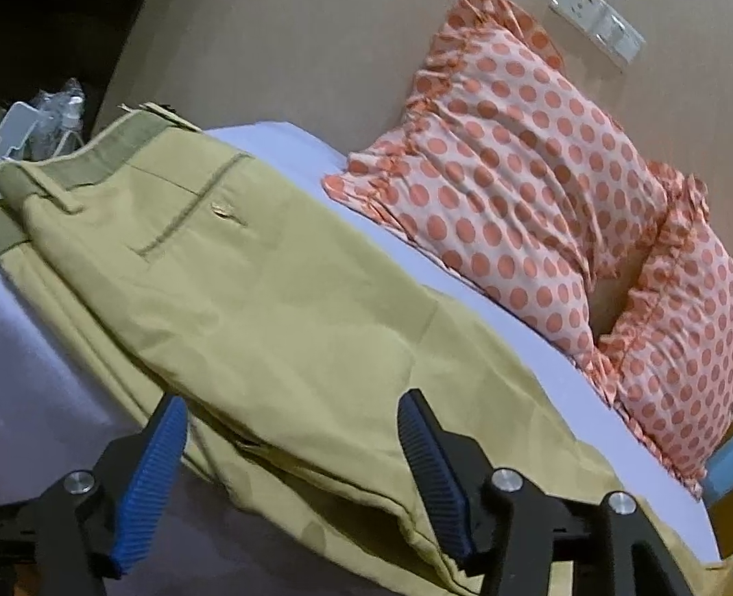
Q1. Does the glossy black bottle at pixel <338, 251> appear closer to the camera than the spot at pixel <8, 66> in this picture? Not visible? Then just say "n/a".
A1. n/a

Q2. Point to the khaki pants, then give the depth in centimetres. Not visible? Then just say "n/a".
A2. <255, 301>, 21.5 centimeters

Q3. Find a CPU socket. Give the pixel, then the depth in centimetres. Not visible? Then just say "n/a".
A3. n/a

